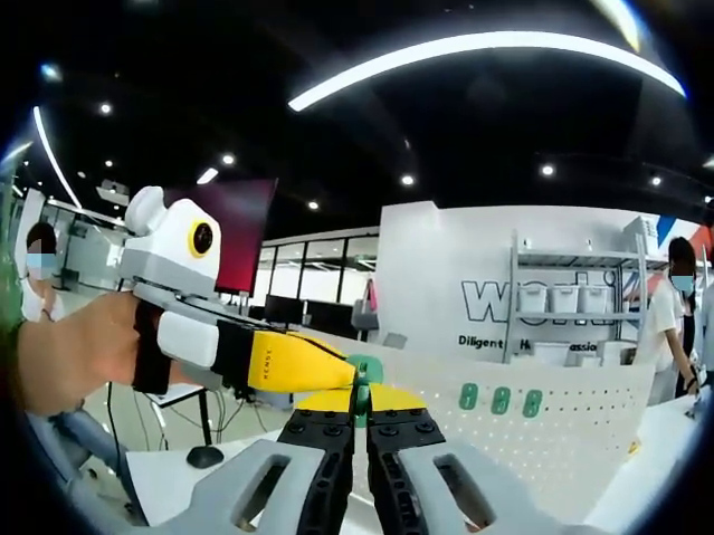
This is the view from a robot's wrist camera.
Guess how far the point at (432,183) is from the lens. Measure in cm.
281.0 centimetres
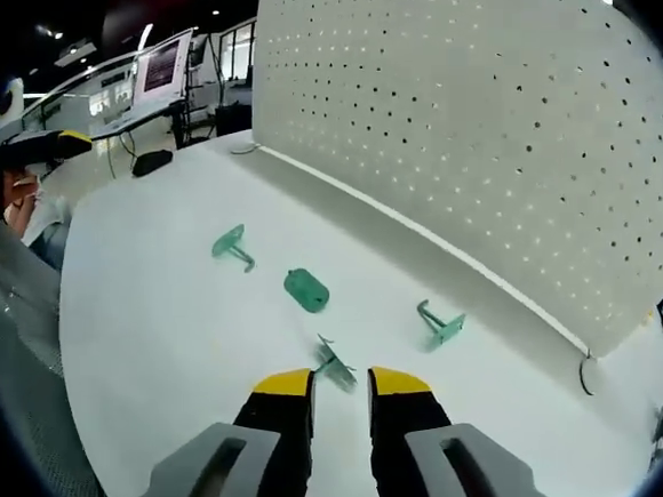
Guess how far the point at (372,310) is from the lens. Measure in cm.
19.8 centimetres
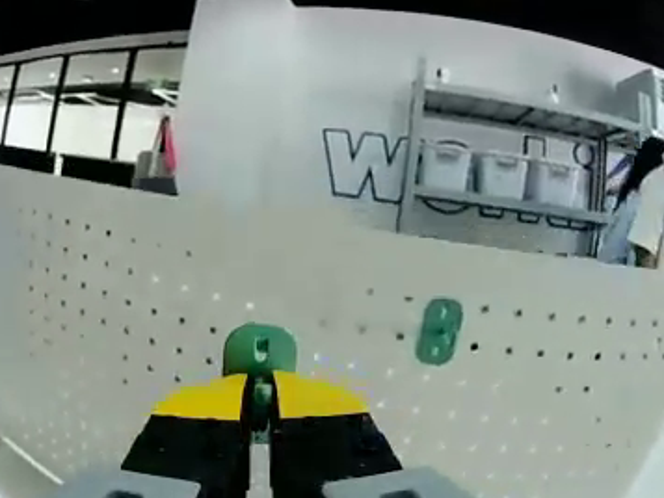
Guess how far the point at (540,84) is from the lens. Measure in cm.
239.7 centimetres
